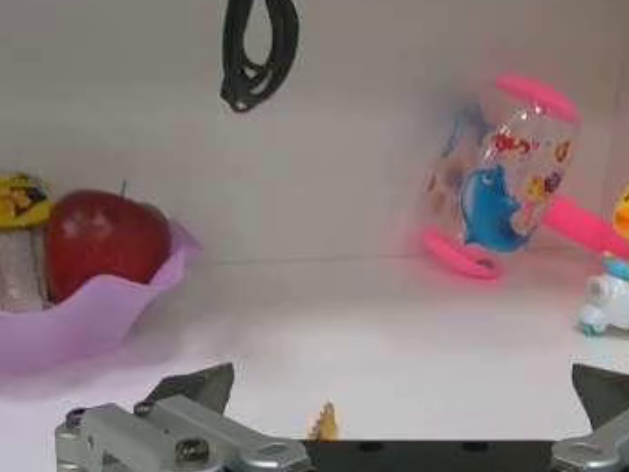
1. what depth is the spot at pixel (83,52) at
52.2cm
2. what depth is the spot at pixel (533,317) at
53.2cm
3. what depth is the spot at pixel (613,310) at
49.1cm
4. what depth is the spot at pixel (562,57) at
66.8cm
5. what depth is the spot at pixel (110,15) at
52.1cm
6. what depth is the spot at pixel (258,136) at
58.5cm
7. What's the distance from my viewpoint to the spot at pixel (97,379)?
39.4cm
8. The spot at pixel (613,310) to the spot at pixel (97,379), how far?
34.1cm
